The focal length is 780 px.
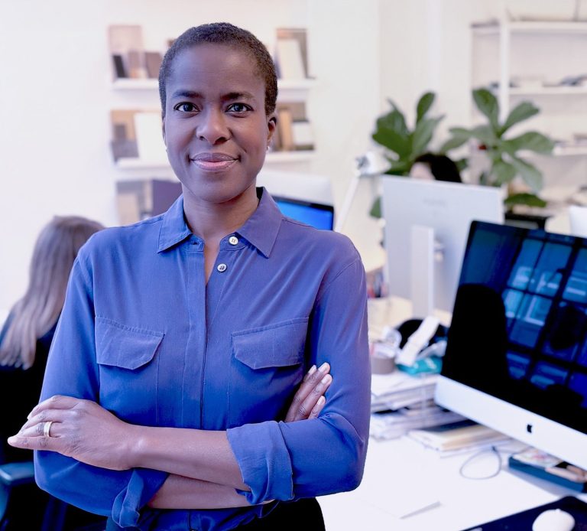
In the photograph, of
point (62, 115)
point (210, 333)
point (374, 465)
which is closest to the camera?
point (210, 333)

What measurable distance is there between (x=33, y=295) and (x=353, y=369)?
1524 millimetres

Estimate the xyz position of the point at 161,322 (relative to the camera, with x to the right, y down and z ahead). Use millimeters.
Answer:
(-203, 88, 1193)

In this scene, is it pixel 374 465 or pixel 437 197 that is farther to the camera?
pixel 437 197

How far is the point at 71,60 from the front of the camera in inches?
175

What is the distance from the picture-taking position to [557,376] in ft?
5.29

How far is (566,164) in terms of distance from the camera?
5.69 m

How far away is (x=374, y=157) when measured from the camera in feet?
9.57

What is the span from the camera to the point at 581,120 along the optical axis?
5.61 metres

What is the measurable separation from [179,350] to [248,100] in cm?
39

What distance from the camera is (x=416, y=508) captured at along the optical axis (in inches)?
62.8

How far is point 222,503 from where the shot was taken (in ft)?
3.79

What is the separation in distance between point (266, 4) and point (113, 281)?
396cm

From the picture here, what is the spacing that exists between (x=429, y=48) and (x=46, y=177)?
2.68m

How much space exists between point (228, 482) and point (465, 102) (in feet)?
15.1

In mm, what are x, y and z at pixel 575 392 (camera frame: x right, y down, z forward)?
(572, 257, 1574)

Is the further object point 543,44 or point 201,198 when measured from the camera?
point 543,44

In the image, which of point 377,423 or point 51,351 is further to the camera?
point 377,423

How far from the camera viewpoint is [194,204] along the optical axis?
1252 mm

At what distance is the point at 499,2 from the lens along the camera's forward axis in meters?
5.28

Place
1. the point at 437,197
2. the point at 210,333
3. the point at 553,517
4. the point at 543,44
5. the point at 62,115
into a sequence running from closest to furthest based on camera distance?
the point at 210,333
the point at 553,517
the point at 437,197
the point at 62,115
the point at 543,44

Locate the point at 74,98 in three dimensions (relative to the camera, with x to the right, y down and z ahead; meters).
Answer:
(-1.27, -0.97, 4.48)

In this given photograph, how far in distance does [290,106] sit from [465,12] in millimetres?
1410
